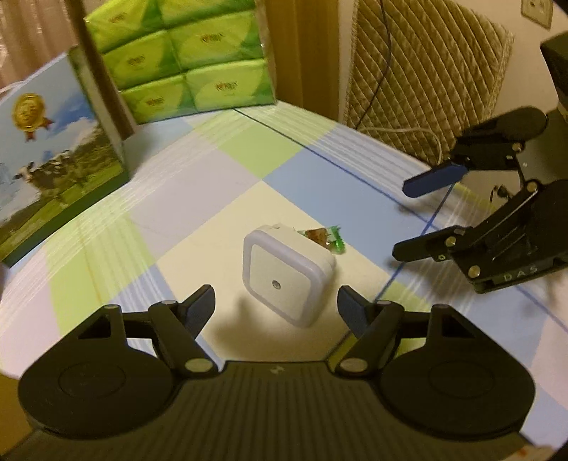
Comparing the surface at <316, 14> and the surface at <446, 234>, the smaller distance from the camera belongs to the surface at <446, 234>.
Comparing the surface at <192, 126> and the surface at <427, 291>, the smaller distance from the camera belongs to the surface at <427, 291>.
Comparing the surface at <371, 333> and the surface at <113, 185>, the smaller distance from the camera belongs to the surface at <371, 333>.
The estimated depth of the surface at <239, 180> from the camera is 296 mm.
